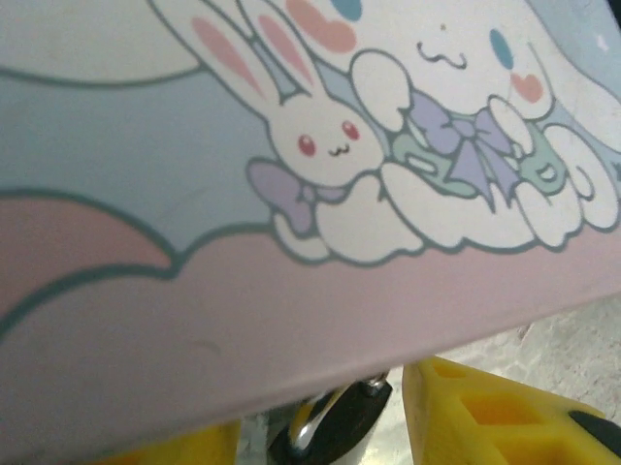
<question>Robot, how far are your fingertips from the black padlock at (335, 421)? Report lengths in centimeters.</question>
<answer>1.4cm</answer>
